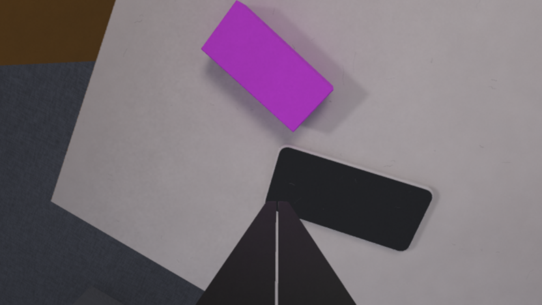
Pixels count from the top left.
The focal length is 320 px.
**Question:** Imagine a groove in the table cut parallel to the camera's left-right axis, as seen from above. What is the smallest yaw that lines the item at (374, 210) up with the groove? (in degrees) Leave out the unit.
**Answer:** 15

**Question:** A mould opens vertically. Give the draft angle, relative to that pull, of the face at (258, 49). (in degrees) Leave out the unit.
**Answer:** 90

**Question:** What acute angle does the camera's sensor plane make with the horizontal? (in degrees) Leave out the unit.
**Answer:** 20

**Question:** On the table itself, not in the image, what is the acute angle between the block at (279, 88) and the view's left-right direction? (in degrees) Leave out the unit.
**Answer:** 41

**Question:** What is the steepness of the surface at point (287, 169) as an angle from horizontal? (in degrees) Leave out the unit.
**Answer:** 0

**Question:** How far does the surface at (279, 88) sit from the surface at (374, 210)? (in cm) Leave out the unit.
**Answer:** 15.8

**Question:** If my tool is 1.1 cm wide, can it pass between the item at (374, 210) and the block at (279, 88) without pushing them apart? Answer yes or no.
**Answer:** Yes.

